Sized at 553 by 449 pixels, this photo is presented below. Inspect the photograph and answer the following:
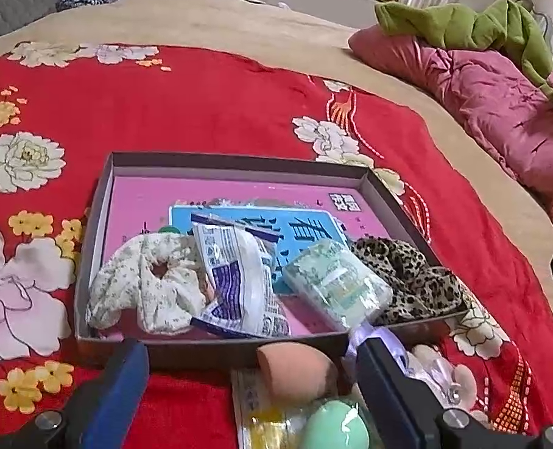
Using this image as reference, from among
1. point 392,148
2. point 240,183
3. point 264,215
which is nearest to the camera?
point 264,215

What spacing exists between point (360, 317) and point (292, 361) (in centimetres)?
7.8

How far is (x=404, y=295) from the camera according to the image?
298 mm

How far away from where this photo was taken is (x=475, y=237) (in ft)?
1.479

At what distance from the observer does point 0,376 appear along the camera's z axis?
0.158 m

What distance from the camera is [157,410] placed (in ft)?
0.637

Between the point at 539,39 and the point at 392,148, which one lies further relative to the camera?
the point at 539,39

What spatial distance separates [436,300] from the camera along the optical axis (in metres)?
0.284

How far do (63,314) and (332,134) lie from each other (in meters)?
0.451

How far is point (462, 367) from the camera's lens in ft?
0.825

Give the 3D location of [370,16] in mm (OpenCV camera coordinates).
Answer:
(784, -1701, 2653)

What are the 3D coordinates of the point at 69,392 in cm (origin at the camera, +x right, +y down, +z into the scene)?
(-11.7, 9.5, 17.3)

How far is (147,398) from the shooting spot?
19.6cm

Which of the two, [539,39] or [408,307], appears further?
[539,39]

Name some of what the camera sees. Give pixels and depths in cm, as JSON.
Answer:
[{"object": "printed packet", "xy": [237, 280], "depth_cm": 25.6}, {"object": "leopard scrunchie", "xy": [410, 277], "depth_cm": 30.8}, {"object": "white floral scrunchie", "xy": [146, 286], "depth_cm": 22.1}, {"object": "pink sponge", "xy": [292, 368], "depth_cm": 20.1}, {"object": "green tissue pack", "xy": [334, 286], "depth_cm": 27.4}, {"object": "shallow brown box", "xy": [222, 163], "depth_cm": 39.2}]

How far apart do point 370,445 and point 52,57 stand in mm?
698

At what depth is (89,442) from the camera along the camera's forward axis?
6.3cm

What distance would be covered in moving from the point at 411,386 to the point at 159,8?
1314 mm
